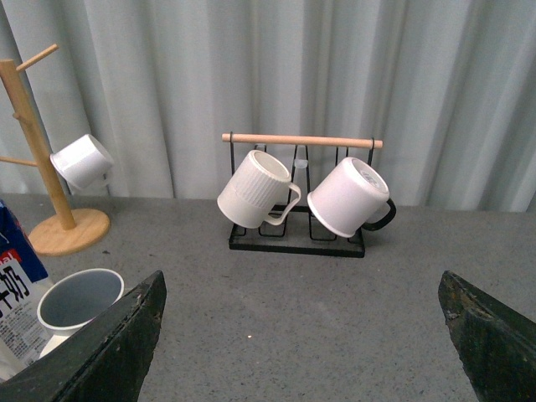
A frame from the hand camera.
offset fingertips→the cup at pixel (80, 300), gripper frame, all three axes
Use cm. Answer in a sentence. Using the gripper's own axes, the move from the fingertips to the cup at pixel (80, 300) is 21.7 cm left, 20.6 cm down and 18.9 cm forward.
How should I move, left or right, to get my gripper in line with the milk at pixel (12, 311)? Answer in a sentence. To line up with the milk at pixel (12, 311), the gripper must shift left.
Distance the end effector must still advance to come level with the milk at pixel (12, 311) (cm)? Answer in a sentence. The milk at pixel (12, 311) lies ahead of the gripper tips, along the gripper axis, by 14.3 cm.
